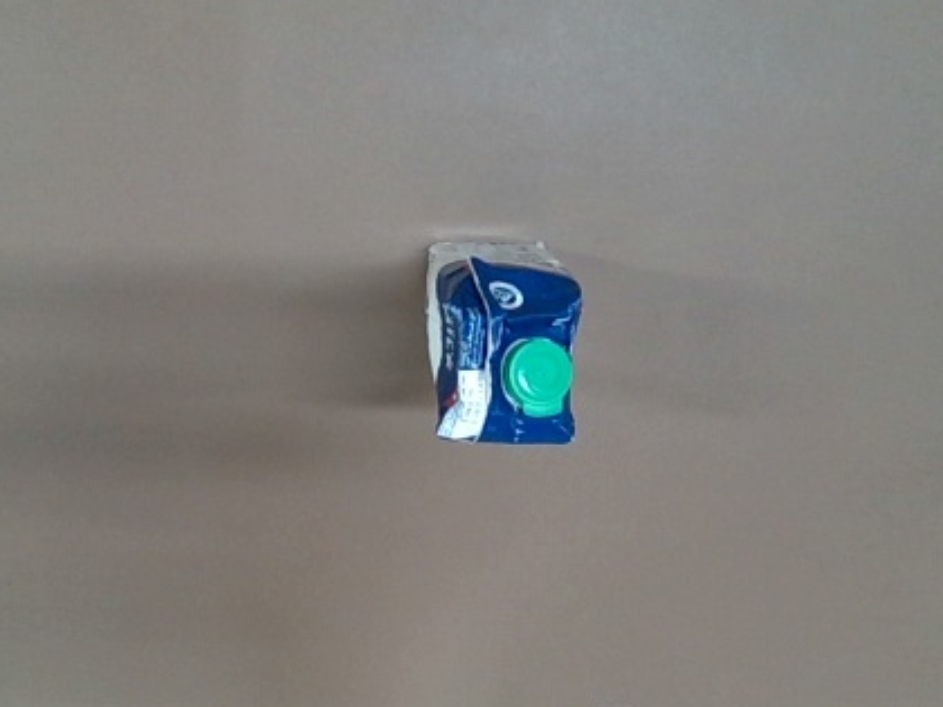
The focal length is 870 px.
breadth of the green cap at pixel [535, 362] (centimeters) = 3.1
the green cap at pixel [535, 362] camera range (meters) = 0.397
